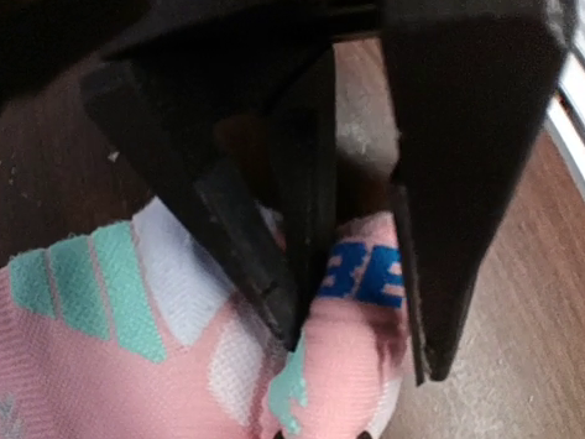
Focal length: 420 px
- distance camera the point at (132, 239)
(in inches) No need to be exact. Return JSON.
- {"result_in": 4}
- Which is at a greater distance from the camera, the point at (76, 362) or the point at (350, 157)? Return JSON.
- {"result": "point at (350, 157)"}
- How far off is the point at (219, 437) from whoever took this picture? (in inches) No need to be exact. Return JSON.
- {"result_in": 4}
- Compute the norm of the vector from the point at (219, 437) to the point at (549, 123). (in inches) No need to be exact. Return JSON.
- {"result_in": 6}
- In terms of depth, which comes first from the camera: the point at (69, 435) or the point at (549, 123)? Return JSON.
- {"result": "point at (69, 435)"}
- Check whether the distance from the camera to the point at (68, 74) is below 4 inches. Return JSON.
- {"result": false}
